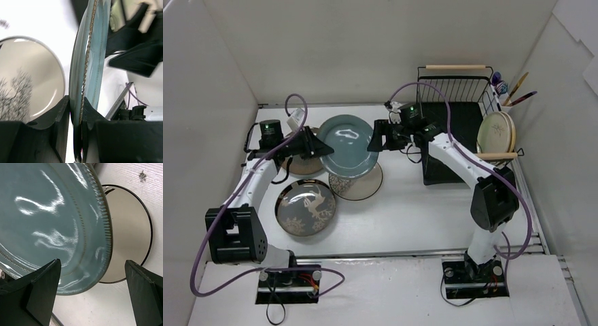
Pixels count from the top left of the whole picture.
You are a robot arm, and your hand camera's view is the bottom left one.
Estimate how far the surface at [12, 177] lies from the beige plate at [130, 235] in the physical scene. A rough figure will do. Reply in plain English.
Close to 0.23 m.
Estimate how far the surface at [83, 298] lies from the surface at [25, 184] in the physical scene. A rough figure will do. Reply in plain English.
Close to 0.31 m.
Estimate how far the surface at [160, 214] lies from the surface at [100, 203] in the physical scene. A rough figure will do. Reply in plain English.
Close to 0.21 m.
